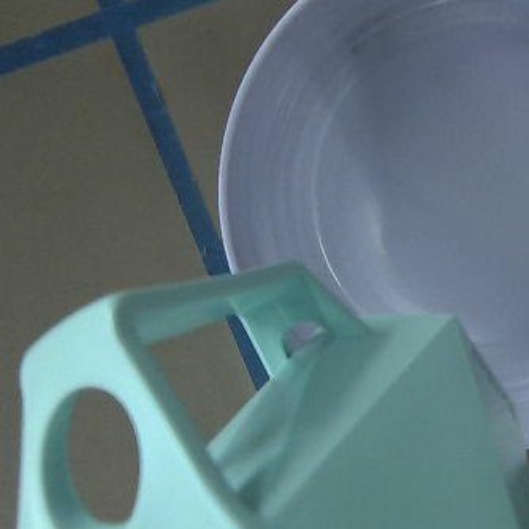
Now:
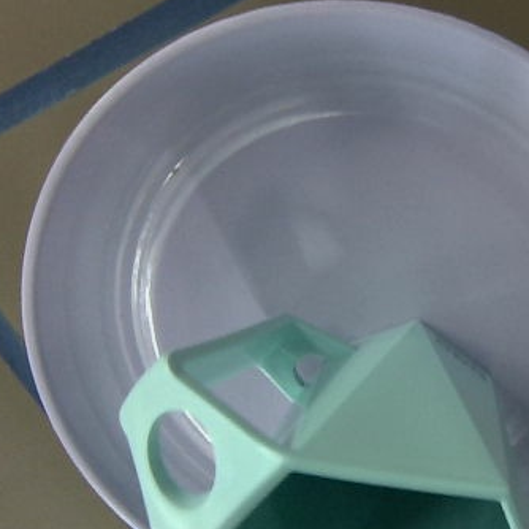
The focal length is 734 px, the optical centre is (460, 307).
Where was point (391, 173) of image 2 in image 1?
[522, 80]
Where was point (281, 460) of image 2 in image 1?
moved
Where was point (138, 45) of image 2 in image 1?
out of view
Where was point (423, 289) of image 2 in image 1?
[527, 180]
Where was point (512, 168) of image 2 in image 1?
out of view
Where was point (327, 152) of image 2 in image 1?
[475, 55]
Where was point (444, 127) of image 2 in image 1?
out of view
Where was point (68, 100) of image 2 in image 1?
out of view
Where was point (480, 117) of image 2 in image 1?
out of view
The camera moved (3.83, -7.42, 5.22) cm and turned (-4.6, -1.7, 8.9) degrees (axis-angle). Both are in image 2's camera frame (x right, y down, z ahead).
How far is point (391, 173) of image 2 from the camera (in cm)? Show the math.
In image 1: (522, 80)
Lens distortion: small
With the camera's turn undone = (522, 80) rotated by (4.6, 1.7, -8.9) degrees = (504, 4)
Disparity in y = 4 - 173 = -169 px
Pixels from centre = 4 - 307 = -303 px
Depth = (focal length · move down - pixels from centre · move ahead) / disparity = (734 · (-7.42) - (-303) · 5.22) / (-169) = (-5446.28 - (-1581.66)) / (-169) = -3864.62 / (-169) = 22.9 cm
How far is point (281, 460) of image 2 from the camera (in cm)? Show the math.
In image 1: it moved, so can't triangulate
Estimated depth ≈ 14.6 cm
